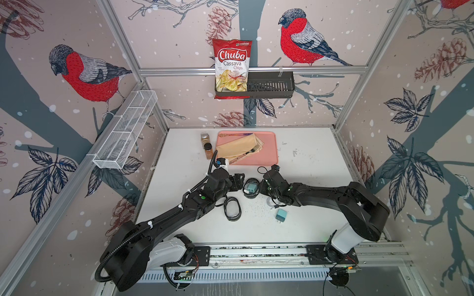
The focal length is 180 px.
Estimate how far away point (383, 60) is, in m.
0.871
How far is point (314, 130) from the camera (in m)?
1.231
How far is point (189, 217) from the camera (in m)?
0.546
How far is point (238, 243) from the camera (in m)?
0.791
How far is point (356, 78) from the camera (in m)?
0.996
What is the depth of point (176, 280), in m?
0.719
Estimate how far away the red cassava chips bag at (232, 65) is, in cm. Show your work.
Edges: (214, 65), (250, 65)
Actual span: about 17.5 cm
Span in the image = 250 - 214 = 36 px
Distance from the camera = focal length * actual span / span in the image = 180 * 17.5 / 36 = 87.5 cm
